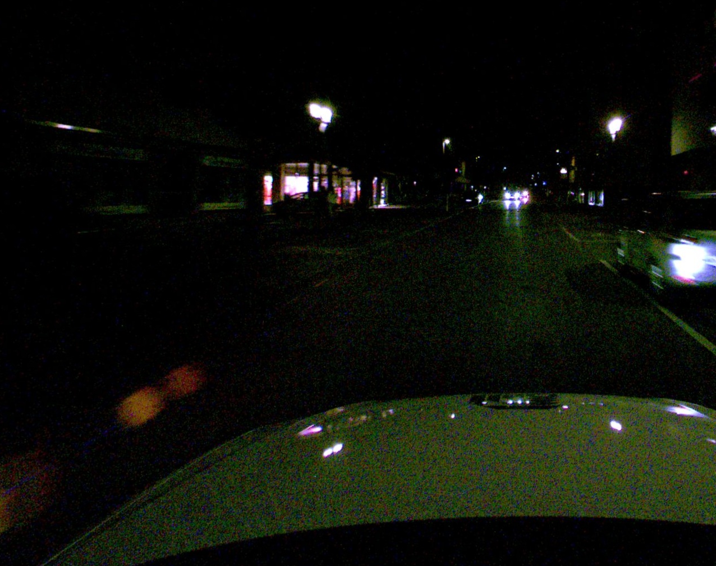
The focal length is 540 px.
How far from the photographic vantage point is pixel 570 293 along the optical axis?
7.74 meters

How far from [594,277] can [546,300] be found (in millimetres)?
2218

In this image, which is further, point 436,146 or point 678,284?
point 436,146

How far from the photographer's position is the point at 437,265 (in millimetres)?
11403

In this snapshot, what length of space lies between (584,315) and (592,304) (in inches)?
29.4

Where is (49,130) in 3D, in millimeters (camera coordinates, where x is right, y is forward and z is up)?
(-7983, 17116, 4202)

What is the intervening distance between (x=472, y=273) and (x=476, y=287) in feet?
4.54

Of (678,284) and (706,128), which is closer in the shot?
(678,284)

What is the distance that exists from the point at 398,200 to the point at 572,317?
169 feet

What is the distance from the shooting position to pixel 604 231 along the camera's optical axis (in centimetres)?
1854

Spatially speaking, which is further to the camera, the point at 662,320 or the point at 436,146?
the point at 436,146

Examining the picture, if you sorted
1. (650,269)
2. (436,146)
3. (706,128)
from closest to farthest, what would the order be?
1. (650,269)
2. (706,128)
3. (436,146)

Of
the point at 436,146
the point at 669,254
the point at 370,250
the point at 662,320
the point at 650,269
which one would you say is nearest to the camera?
the point at 662,320

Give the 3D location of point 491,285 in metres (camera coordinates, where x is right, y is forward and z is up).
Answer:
(2.20, 8.78, -0.09)

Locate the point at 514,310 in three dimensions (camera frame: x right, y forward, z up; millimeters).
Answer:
(2007, 6796, -390)

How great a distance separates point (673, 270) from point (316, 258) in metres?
8.31

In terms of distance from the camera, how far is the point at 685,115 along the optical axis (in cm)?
1968

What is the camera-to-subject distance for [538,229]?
20422 mm

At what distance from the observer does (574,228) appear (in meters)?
20.4

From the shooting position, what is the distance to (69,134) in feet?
57.8

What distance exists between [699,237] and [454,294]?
3562 mm

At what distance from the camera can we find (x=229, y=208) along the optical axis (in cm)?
2536

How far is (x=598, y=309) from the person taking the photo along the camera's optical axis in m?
6.63
